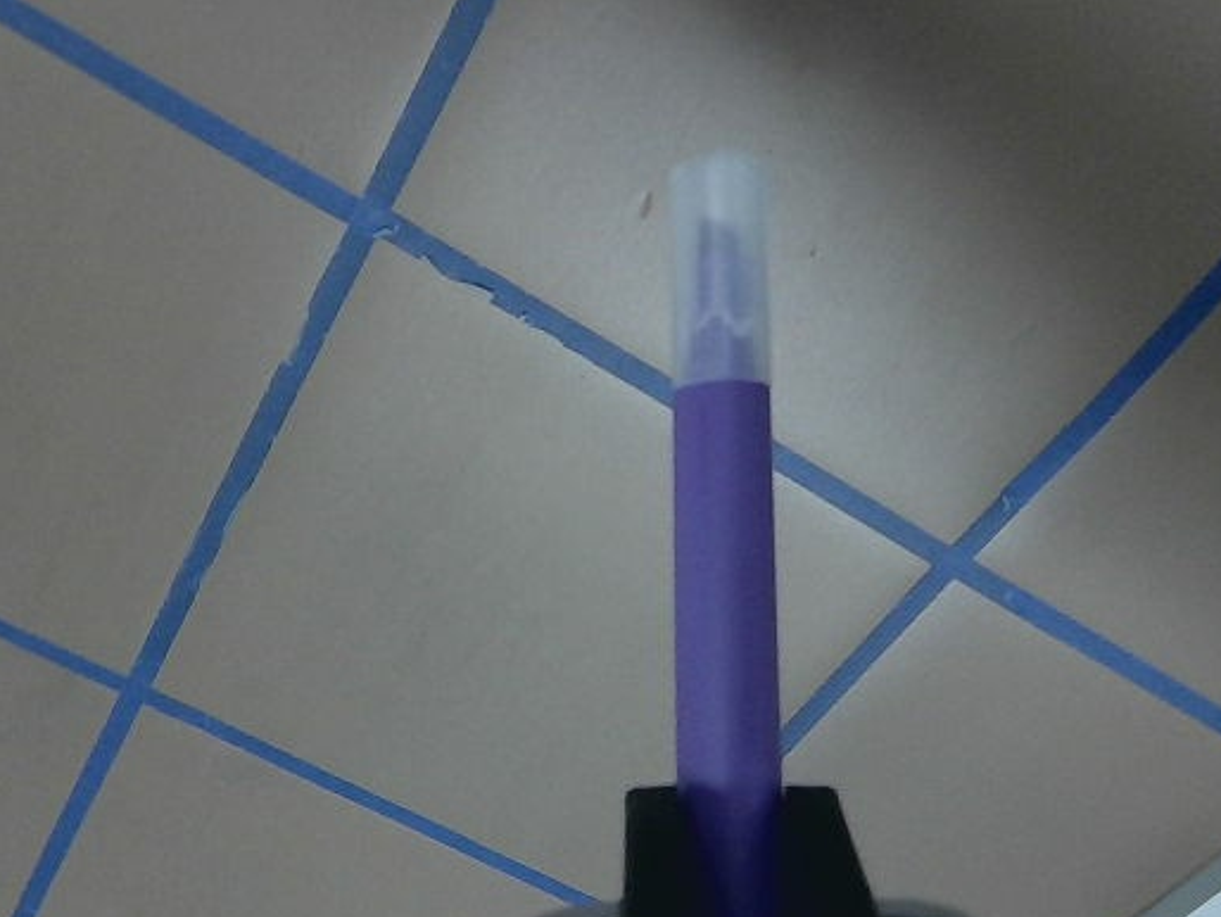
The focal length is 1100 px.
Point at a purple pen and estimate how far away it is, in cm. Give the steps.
Location: (725, 530)
Edge pixels: (676, 589), (773, 587)
Apparent size = sqrt((773 - 676)^2 + (589 - 587)^2) = 97 px
Actual size: about 1.5 cm
Distance = focal length * actual size / apparent size = 1100 * 1.5 / 97 = 17.0 cm
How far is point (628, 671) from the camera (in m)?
0.440
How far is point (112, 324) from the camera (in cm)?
38.0
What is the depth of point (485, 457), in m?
0.396
